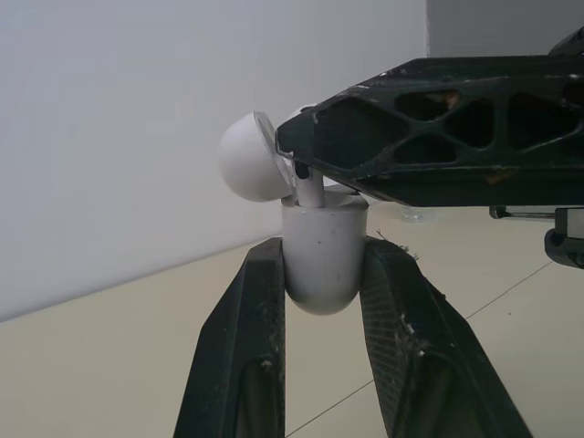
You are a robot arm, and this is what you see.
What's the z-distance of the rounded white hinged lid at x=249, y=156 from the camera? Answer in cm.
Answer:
roughly 7.7 cm
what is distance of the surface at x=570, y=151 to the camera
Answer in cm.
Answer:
roughly 6.2 cm
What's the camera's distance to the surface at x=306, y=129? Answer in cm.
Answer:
roughly 7.1 cm
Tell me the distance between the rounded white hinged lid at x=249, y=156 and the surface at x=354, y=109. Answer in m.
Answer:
roughly 0.024 m
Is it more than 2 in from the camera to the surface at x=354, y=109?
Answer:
yes
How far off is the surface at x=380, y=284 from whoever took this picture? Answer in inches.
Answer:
roughly 2.9 in
